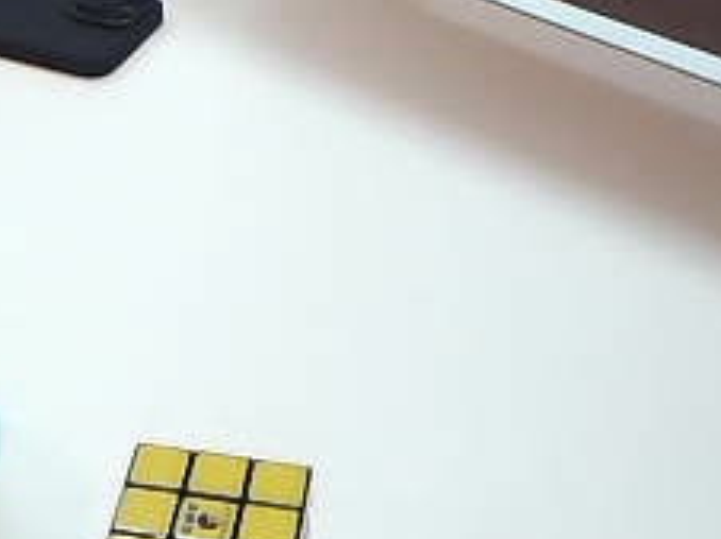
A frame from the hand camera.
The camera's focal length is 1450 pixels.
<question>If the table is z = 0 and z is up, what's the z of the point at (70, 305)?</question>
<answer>about 0.0cm</answer>
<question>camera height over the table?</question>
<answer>about 40.2cm</answer>
